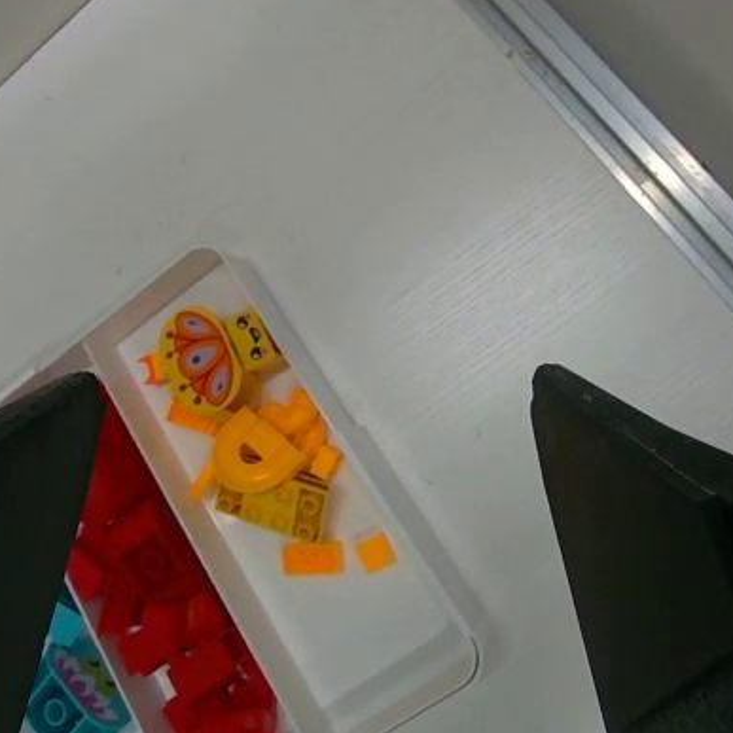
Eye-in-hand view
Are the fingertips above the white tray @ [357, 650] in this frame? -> yes
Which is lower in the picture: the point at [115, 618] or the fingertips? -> the point at [115, 618]
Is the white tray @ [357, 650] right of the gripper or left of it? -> right
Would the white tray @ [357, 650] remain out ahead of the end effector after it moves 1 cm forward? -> yes
